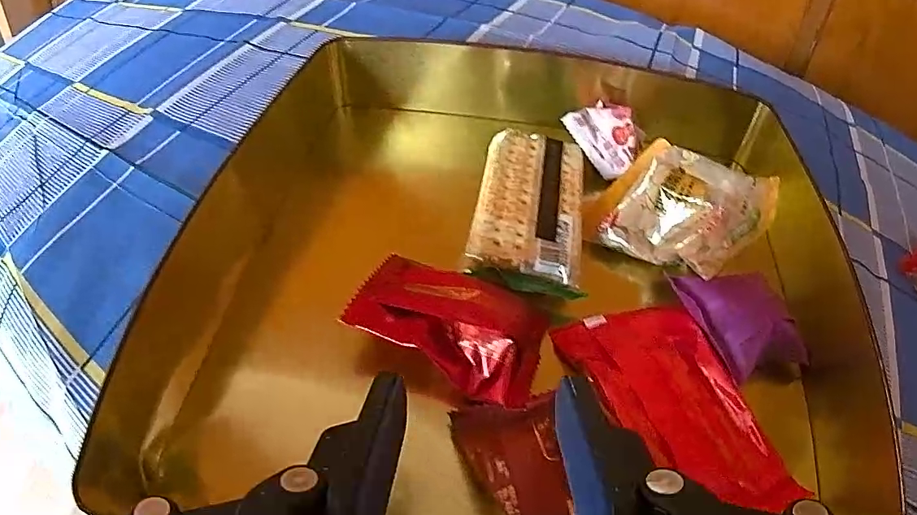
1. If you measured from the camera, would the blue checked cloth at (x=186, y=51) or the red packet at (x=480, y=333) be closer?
The red packet
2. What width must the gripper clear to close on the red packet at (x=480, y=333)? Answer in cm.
3.7 cm
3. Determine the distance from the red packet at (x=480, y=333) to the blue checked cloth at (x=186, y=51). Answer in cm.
39.3 cm
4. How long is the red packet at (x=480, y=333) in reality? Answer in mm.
75 mm
